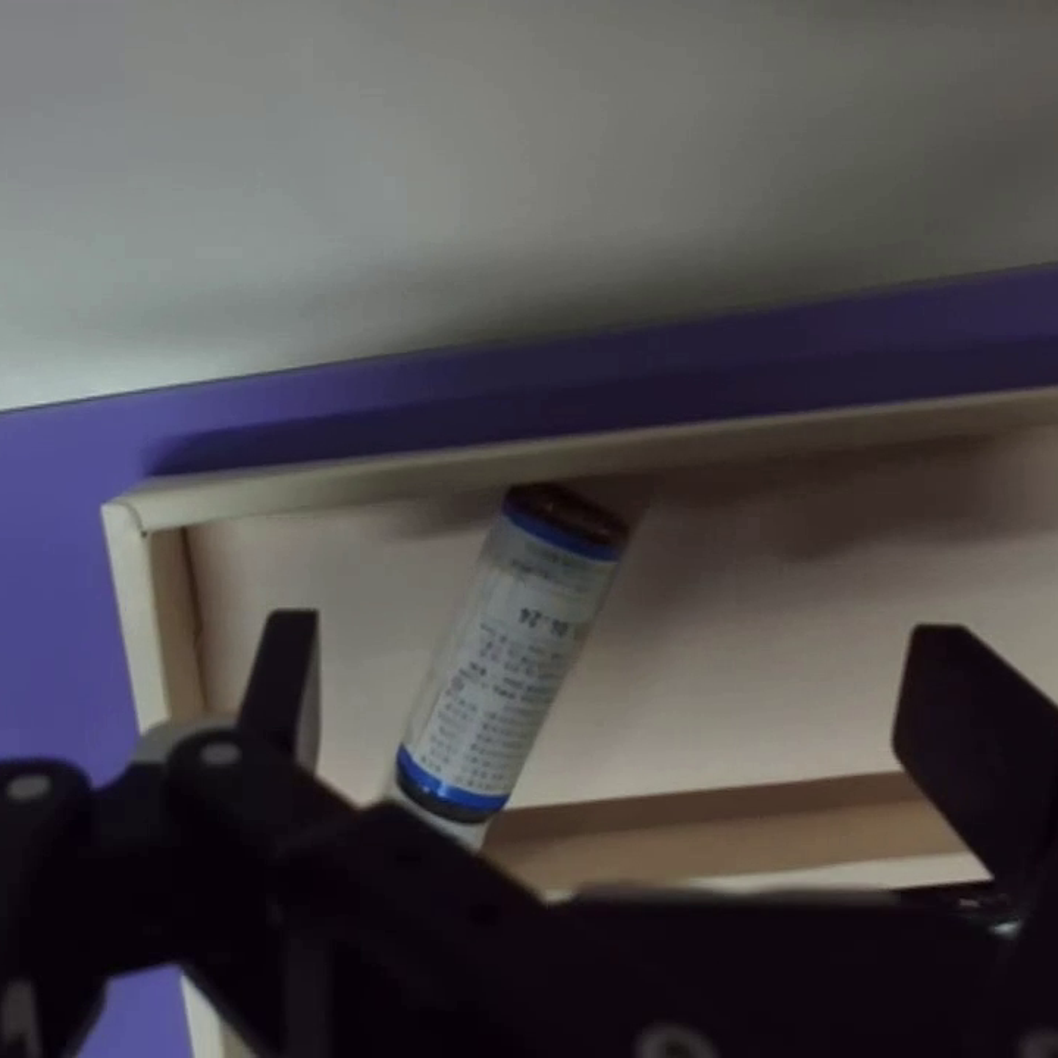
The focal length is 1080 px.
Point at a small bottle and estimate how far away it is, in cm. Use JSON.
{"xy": [507, 651], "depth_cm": 19.9}
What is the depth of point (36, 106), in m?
0.20
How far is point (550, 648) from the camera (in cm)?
20.0
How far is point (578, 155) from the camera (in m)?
0.20
